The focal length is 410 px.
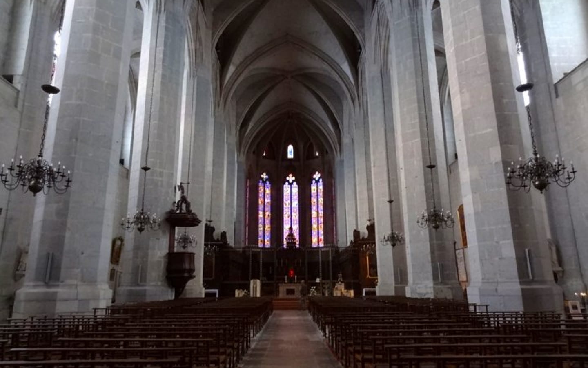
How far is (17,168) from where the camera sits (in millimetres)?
12875

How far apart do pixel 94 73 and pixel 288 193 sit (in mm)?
34408

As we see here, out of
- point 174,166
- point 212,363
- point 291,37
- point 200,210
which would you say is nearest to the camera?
point 212,363

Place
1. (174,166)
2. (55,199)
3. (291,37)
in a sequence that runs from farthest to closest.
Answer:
1. (291,37)
2. (174,166)
3. (55,199)

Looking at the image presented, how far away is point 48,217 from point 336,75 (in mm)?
23105

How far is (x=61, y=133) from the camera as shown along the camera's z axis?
29.2ft

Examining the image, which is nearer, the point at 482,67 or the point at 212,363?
the point at 212,363

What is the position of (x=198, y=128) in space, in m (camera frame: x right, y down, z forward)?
(-4.81, -2.79, 20.89)

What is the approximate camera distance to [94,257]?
8.75m

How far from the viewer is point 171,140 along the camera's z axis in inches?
593

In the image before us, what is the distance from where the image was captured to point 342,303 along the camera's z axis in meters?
11.6

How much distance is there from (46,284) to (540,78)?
15656 mm

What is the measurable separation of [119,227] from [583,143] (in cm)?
1950

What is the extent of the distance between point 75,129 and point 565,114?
14241mm

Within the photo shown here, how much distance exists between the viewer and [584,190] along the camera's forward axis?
12.5m

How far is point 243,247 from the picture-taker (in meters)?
31.0

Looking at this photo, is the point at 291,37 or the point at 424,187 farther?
the point at 291,37

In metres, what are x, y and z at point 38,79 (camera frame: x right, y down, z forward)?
(-8.84, -3.62, 14.34)

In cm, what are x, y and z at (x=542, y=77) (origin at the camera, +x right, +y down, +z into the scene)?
(852, -365, 1416)

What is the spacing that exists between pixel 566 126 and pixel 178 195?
14777mm

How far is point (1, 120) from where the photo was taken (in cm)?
1302

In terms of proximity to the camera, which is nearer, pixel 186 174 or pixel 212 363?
pixel 212 363

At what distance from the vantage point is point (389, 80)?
20953mm
